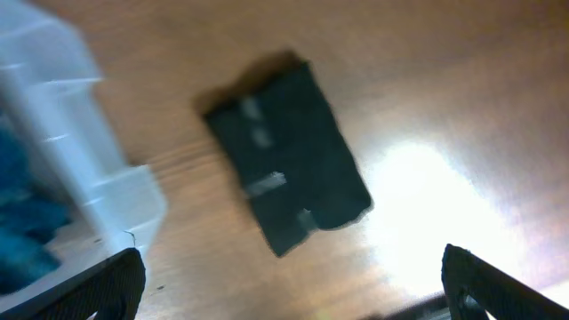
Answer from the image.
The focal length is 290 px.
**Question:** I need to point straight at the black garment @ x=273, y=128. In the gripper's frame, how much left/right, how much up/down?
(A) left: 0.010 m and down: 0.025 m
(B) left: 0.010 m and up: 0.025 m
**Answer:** A

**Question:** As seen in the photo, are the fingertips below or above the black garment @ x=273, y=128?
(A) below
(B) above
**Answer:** A

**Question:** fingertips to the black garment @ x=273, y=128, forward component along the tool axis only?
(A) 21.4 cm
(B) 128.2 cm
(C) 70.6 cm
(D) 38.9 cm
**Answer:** A

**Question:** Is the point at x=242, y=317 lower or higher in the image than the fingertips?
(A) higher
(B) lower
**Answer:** B

